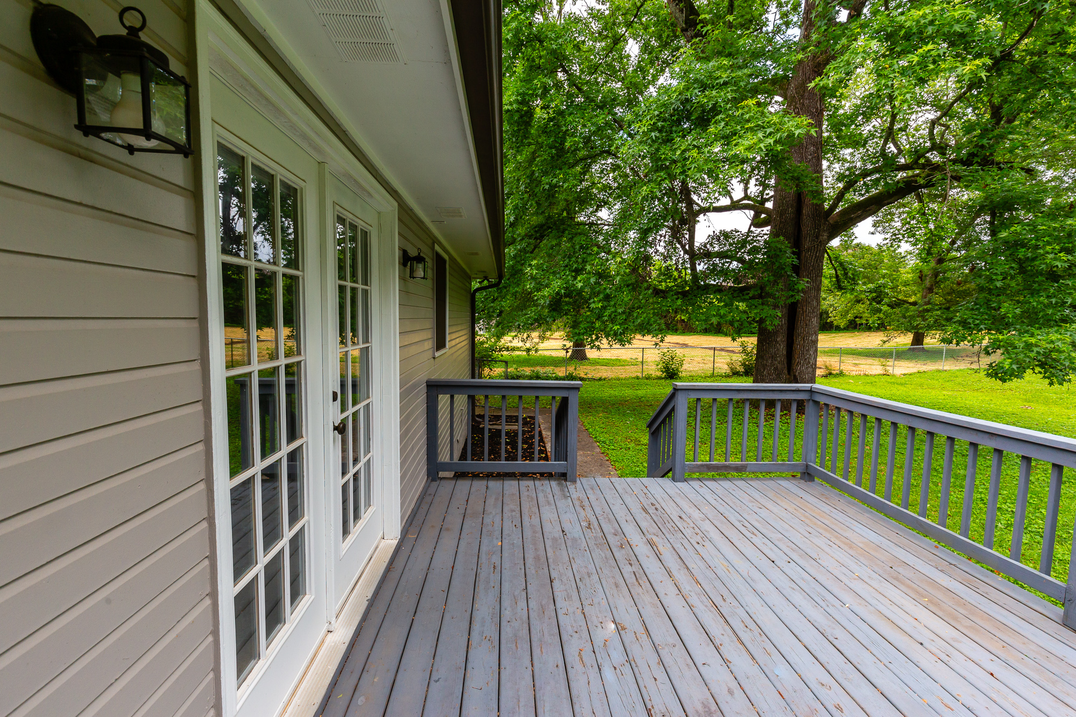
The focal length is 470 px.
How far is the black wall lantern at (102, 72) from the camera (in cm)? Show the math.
Opposite edges: (35, 8), (192, 152)
Physical span ≈ 34.1 cm
Span in pixels = √((192 − 35)² + (152 − 8)²) = 213 px
Distance = focal length × physical span / span in pixels = 470 × 34.1 / 213 = 75.2 cm
